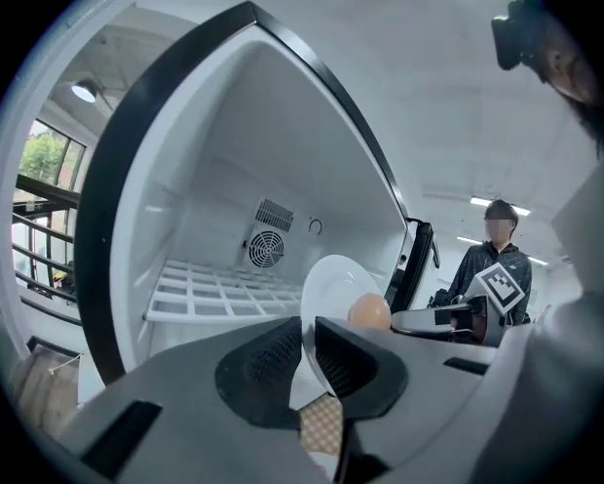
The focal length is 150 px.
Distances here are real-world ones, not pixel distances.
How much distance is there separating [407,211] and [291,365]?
1.050 feet

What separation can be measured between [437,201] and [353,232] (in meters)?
4.402

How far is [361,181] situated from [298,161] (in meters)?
0.088

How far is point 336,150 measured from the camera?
13.9 cm

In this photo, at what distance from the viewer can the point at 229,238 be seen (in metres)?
0.269

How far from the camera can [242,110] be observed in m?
0.107

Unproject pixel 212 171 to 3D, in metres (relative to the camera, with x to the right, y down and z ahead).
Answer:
(-0.155, -0.123, 0.221)

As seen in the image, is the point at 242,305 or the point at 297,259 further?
the point at 297,259

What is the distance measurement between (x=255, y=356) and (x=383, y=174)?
0.212 meters

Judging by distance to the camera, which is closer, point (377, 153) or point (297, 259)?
point (377, 153)

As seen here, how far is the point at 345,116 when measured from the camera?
0.099 metres

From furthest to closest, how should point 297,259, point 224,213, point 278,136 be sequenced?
point 297,259 → point 224,213 → point 278,136

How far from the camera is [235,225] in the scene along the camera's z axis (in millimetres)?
271

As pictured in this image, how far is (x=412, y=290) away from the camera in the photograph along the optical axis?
0.261 meters

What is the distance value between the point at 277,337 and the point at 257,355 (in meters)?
0.017

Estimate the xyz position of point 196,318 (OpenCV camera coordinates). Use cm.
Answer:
(-8.7, 6.3, 9.9)

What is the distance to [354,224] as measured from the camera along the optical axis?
36.6 centimetres

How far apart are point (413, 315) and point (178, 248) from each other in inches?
14.44

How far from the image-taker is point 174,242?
20.2 centimetres

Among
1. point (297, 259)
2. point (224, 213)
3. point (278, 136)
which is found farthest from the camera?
point (297, 259)

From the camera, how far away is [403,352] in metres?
0.050

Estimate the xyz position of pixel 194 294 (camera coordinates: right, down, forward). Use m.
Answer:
(-0.113, 0.054, 0.131)
